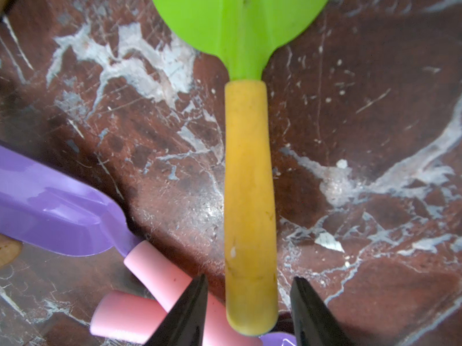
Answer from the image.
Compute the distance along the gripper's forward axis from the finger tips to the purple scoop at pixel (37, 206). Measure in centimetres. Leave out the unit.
3.4

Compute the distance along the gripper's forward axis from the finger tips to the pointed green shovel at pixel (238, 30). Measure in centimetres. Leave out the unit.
2.7

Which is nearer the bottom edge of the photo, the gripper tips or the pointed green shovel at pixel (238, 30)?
the gripper tips

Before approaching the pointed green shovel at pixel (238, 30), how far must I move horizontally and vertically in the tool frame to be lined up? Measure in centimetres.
0.5 left; 10.0 up

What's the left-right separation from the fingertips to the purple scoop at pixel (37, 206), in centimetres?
12.9 left

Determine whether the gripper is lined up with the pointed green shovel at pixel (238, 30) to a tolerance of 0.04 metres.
no

